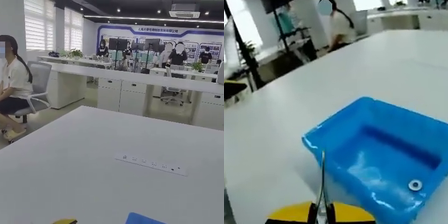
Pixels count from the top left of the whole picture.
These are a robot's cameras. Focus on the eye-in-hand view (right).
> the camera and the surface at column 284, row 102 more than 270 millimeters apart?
Yes.
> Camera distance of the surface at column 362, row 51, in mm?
745 millimeters.
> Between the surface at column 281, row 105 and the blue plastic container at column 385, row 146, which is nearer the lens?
The blue plastic container at column 385, row 146.
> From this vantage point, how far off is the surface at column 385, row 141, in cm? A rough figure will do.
25 centimeters.
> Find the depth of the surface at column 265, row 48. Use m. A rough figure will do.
3.94 meters.
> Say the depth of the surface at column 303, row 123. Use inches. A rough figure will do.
14 inches.
